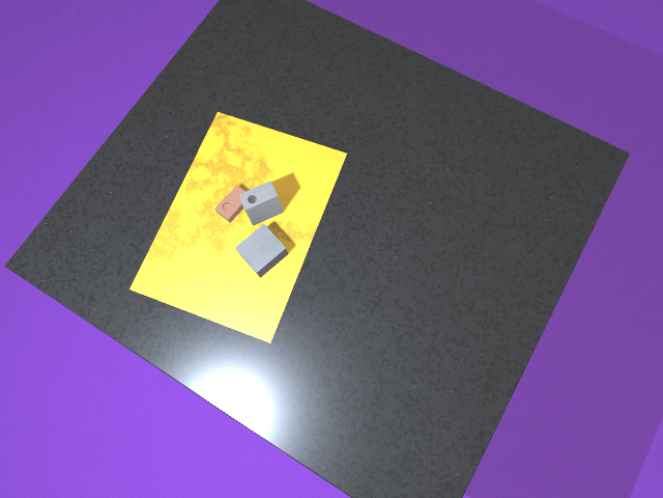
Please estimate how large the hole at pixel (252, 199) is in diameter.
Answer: 1.6 centimeters
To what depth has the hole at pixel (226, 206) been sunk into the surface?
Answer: 0.5 centimeters
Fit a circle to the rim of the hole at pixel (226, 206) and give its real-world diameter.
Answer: 1.7 centimeters
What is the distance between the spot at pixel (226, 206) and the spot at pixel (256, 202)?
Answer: 9.7 centimeters
